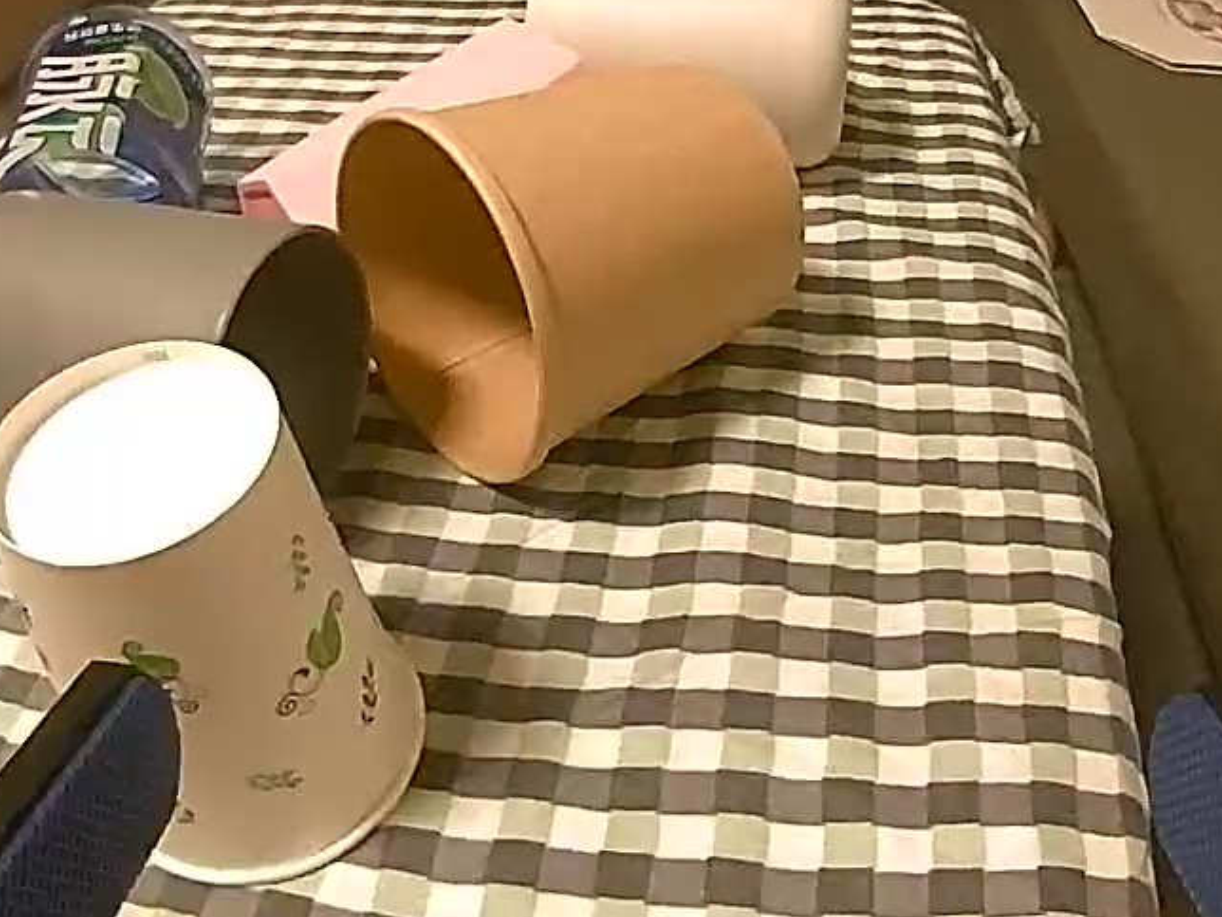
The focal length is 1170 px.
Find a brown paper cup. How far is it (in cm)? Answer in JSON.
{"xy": [570, 242], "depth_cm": 23.9}
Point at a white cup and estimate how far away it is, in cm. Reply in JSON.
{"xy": [148, 500], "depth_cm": 16.4}
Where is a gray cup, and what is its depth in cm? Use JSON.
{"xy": [31, 285], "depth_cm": 23.7}
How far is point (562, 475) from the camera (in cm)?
28.1
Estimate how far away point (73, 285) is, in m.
0.234
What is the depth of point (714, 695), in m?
0.228
